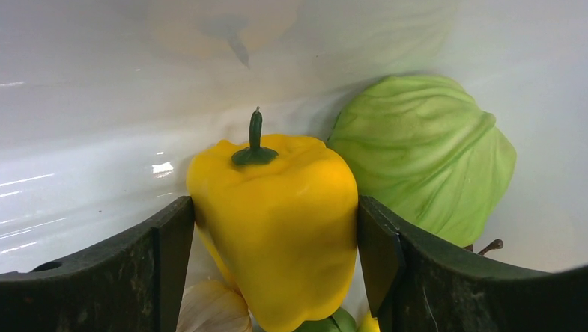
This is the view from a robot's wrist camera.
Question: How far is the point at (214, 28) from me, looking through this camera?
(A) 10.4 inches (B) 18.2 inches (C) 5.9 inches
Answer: (C)

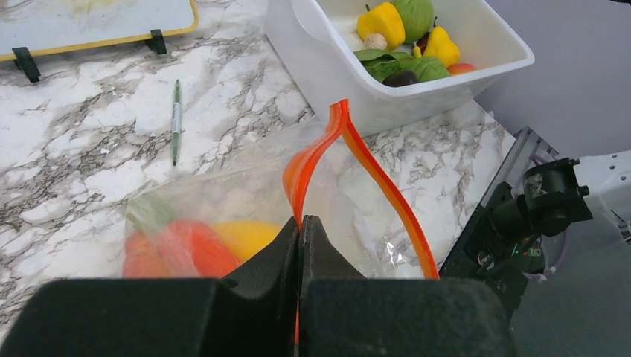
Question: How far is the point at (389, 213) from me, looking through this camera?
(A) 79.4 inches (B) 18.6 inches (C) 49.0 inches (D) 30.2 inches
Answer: (B)

